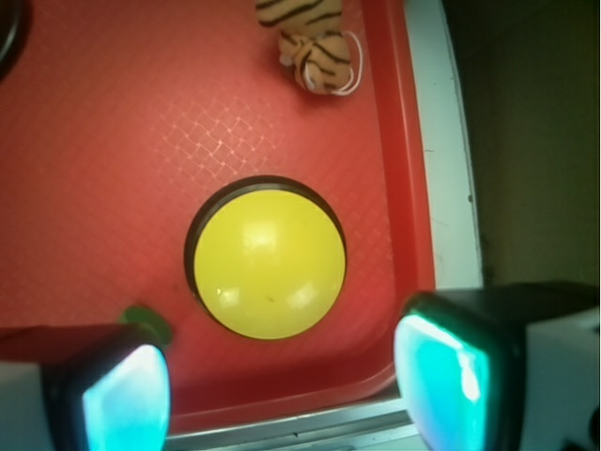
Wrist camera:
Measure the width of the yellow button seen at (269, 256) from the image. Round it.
About 7 centimetres
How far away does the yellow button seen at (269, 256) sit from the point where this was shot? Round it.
About 14 centimetres
